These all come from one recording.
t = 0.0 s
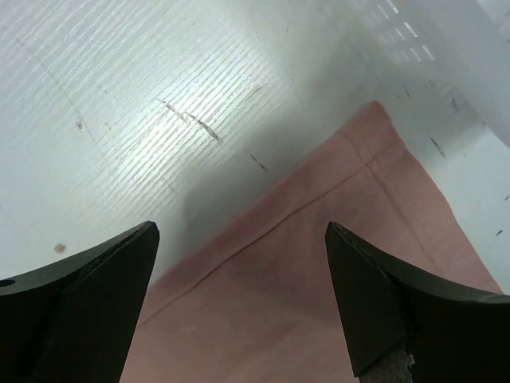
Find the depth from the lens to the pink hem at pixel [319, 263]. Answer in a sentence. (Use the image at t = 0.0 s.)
The distance between the camera and the pink hem at pixel [319, 263] comes out to 0.190 meters.

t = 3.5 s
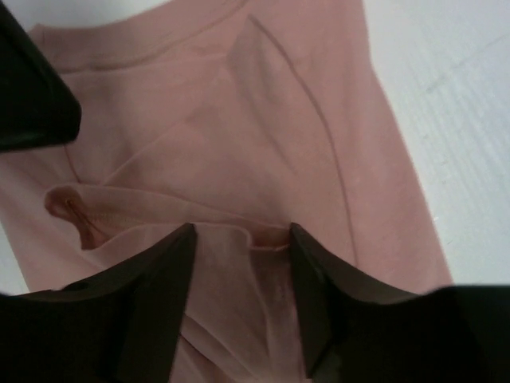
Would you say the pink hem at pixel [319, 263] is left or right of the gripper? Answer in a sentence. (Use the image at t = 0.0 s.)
Compared with the jaws, the pink hem at pixel [319, 263] is off to the right.

